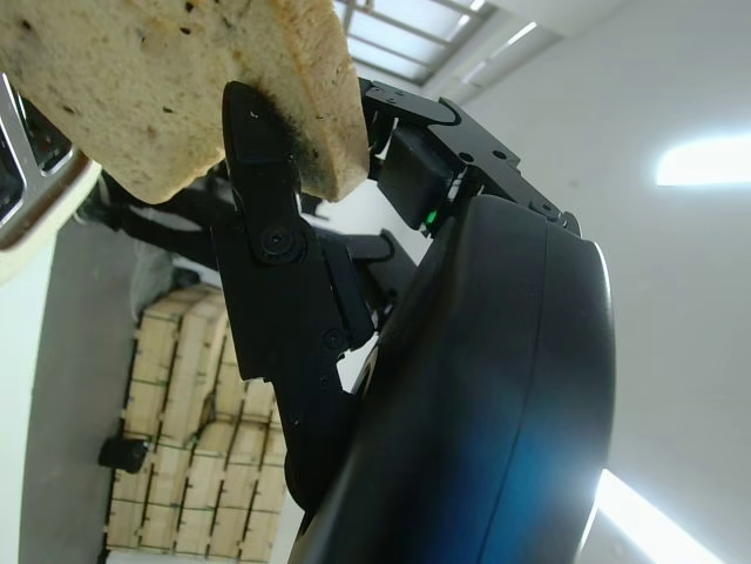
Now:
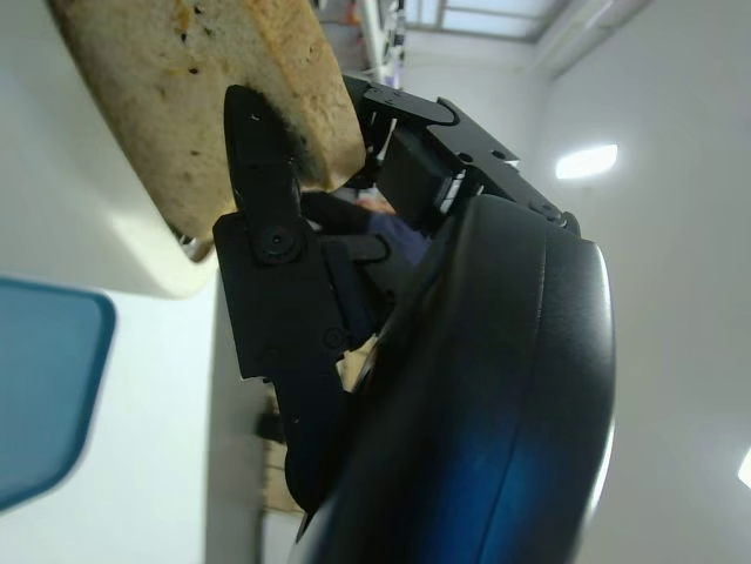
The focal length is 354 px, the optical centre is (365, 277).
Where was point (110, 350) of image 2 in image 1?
out of view
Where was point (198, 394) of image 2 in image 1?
[16, 412]
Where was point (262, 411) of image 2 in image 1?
[108, 437]
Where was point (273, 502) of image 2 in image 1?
[115, 539]
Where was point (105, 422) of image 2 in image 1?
out of view
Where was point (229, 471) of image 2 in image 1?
[62, 507]
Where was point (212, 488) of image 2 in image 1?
[40, 528]
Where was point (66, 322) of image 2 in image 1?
out of view
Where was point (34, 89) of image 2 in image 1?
out of view
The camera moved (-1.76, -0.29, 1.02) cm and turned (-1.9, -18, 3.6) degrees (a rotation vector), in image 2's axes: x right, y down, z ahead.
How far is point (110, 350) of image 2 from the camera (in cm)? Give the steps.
Same point in image 1: out of view, so can't triangulate
Depth ≈ 34.4 cm
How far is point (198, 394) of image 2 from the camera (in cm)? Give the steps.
Same point in image 1: (16, 412)
Lens distortion: too large to triangulate
Depth ≈ 54.5 cm
